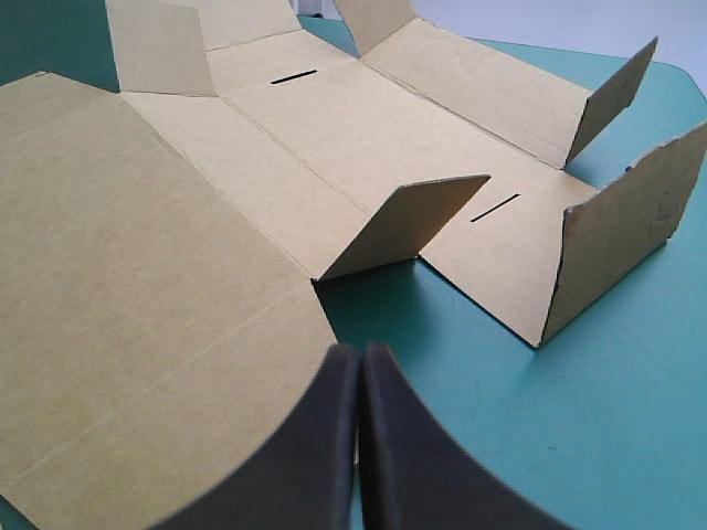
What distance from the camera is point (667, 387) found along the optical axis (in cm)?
32.8

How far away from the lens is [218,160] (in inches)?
17.90

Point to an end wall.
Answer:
(624, 226)

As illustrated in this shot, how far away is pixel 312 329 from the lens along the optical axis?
33.3cm

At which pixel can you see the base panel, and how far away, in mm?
(365, 133), 514 mm

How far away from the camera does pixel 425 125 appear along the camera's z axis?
1.751 feet

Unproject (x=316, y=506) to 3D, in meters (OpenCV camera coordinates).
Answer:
(-0.004, 0.031, 0.063)

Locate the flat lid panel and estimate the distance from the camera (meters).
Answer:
[134,266], 0.353 meters

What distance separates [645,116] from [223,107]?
0.443 meters

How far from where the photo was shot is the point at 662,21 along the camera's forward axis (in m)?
0.742

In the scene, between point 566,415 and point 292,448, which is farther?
point 566,415

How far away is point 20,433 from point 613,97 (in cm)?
47.7

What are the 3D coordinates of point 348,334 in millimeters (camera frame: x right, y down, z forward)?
(-2, 58, 336)

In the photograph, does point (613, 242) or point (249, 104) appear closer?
point (613, 242)

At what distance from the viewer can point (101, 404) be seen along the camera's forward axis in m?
0.278

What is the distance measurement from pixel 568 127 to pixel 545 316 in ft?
0.807

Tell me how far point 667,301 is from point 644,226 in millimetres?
61

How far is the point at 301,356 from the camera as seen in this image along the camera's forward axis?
1.042 feet

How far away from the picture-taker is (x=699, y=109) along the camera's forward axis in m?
0.616

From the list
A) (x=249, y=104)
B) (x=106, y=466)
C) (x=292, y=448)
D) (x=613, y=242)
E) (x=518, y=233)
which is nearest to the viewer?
(x=292, y=448)
